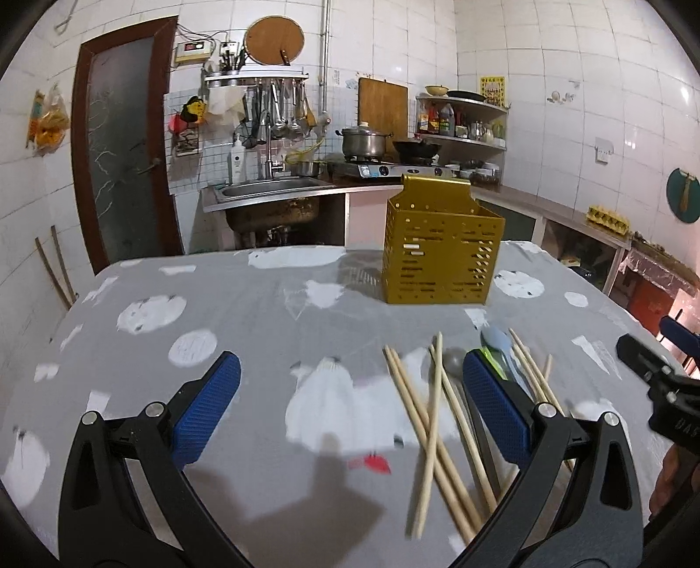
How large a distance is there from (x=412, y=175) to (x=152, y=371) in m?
0.413

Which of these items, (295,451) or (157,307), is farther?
(157,307)

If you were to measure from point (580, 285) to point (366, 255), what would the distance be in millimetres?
457

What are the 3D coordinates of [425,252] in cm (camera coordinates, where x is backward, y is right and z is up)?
(-32.8, 9.4, 3.2)

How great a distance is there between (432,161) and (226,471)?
1.755 metres

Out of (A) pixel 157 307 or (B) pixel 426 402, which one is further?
(A) pixel 157 307

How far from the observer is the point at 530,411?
2.44 inches

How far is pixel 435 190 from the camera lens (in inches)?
14.28

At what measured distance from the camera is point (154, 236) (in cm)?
126.7

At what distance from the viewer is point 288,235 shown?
153.1 cm

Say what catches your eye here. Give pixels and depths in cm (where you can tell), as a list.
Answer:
- pot (365, 142): 129.5 cm
- yellow perforated utensil holder (442, 258): 33.2 cm
- sink (271, 192): 102.3 cm
- brown door (124, 144)

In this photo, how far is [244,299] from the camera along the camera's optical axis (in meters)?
0.356

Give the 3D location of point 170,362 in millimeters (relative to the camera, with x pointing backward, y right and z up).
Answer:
(-239, -197, -93)

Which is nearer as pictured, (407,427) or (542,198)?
(407,427)

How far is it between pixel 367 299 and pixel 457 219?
0.161 m

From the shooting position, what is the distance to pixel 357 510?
132 millimetres

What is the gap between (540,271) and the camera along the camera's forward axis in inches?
17.90

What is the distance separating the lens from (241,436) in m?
0.180
